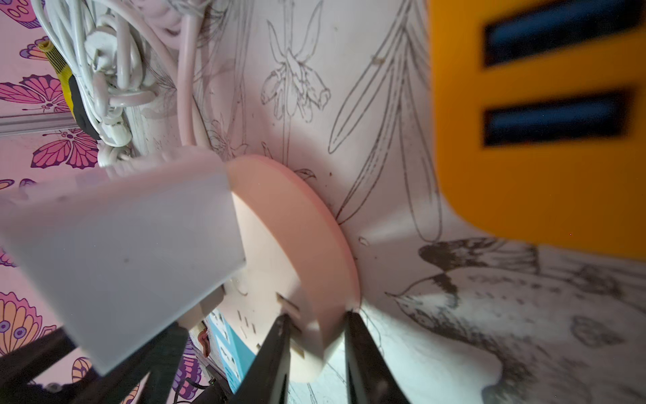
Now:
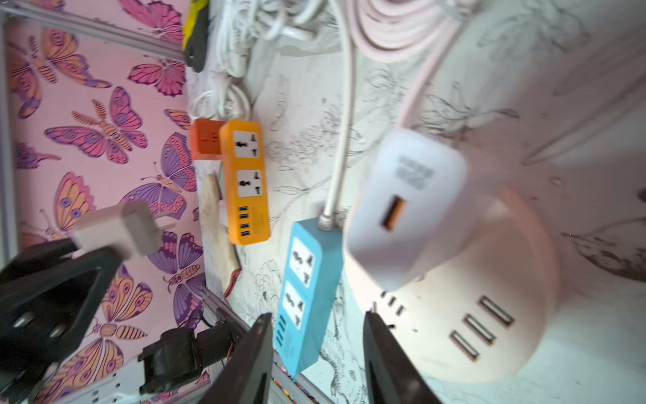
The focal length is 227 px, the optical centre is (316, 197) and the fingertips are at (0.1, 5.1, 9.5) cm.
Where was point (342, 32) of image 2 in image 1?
[175, 92]
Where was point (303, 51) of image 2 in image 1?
[157, 113]
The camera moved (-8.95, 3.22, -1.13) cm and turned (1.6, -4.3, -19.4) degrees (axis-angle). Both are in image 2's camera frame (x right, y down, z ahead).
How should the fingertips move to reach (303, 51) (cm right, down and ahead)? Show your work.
Same point in image 1: (157, 113)
Lens distortion: small
Corrected for the turn = (157, 113) rotated by (-1.6, 4.3, 19.4) degrees = (216, 81)
Shift in x = 216 − 303 = -87 px
Pixels from centre = 216 − 316 = -100 px
Depth = (focal length × move right − pixels from centre × move ahead) / shift = (227 × (-8.95) − (-100) × (-1.13)) / (-87) = (-2031.65 − 113) / (-87) = -2144.65 / (-87) = 24.7 cm
Right of the camera ≈ -1.5 cm
Down from the camera ≈ -14.9 cm
From the fingertips = (right, down, depth) − fingertips = (-1.5, -14.9, 24.7) − (0.1, 5.1, 9.5) = (-1.6, -20.0, 15.2) cm
If I closed now, would that point be between the fingertips? no
